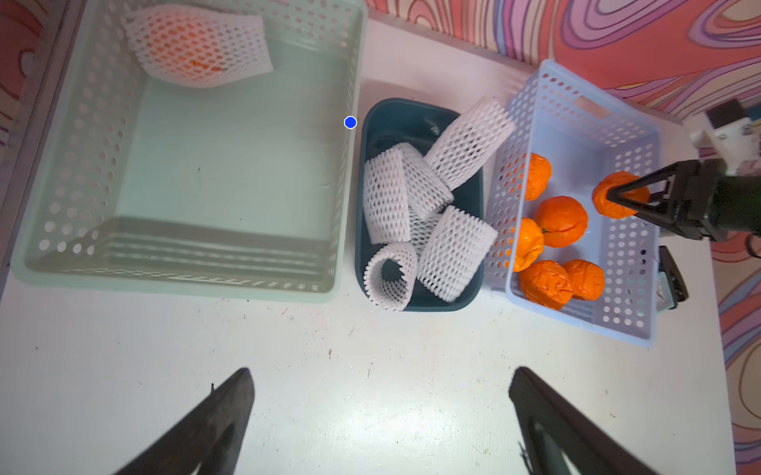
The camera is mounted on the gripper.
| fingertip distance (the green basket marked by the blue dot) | 264 mm |
